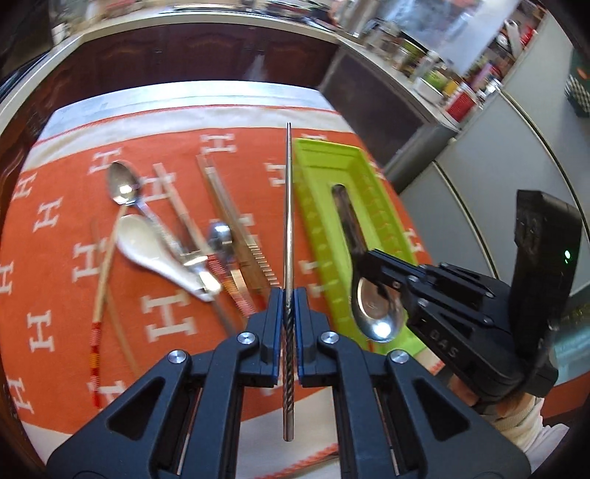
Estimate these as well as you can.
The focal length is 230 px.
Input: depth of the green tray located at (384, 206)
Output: 298 mm
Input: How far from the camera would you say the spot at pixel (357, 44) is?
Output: 791 mm
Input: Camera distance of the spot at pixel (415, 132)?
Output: 601 mm
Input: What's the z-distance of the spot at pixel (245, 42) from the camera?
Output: 666 mm
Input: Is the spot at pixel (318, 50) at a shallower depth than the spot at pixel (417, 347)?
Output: no
